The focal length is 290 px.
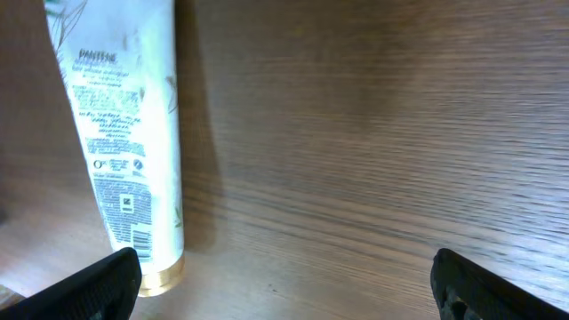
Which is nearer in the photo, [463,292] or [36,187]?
[463,292]

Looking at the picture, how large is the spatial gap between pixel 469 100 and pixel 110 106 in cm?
17.6

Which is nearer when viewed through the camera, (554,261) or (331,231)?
(554,261)

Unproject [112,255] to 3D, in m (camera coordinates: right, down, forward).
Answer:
(-0.050, 0.029, 0.085)

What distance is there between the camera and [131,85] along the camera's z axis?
0.15m

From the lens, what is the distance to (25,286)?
0.61 meters

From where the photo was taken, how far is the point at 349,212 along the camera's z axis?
161 mm

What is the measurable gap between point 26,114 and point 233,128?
22.8cm

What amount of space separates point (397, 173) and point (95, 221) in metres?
0.31

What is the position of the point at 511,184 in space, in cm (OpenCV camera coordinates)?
(9.6, 1.1, 11.9)

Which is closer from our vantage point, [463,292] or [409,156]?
[463,292]

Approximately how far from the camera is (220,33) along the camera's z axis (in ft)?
0.47

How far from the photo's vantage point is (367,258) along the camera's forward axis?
6.75 inches

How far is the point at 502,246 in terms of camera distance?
0.13 meters

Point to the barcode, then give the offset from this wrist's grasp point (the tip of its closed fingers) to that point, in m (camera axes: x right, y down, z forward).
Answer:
[140,239], offset (-0.096, 0.020, 0.102)

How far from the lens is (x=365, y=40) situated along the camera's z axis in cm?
11.7

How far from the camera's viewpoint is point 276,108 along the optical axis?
14.9 centimetres
